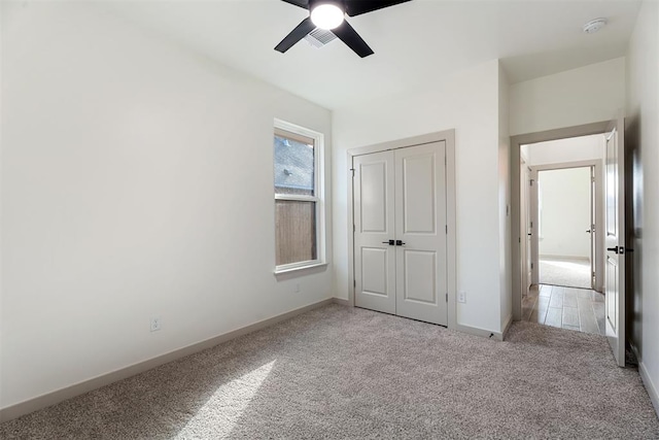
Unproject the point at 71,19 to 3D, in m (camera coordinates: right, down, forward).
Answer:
(-1.76, -1.37, 2.07)

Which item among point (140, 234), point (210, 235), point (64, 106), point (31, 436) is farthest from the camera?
point (210, 235)

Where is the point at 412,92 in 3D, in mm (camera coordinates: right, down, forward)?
(972, -1497, 3553)

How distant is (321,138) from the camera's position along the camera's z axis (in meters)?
4.16

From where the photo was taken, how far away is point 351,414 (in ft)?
6.06

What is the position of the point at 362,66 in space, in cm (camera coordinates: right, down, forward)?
(34, -154, 305)

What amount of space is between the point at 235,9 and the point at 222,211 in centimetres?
168

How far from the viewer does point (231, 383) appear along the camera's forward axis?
2203 millimetres

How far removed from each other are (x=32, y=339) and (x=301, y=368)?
5.83ft

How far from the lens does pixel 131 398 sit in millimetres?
2043

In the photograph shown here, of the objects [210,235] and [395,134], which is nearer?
[210,235]

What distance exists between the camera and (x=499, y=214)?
3012 mm

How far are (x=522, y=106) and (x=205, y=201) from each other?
11.7 ft

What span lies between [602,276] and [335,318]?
4390 mm

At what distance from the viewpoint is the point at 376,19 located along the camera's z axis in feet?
7.56

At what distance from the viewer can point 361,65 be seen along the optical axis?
3029 mm

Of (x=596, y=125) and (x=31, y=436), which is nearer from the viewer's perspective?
(x=31, y=436)

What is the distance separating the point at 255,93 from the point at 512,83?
2.89m

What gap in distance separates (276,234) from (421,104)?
2261 mm

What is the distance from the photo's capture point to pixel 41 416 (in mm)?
1854

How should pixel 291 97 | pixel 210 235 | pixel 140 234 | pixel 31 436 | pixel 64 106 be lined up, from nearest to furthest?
pixel 31 436 → pixel 64 106 → pixel 140 234 → pixel 210 235 → pixel 291 97

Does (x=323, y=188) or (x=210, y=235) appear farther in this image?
(x=323, y=188)

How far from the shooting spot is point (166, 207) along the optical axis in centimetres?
255
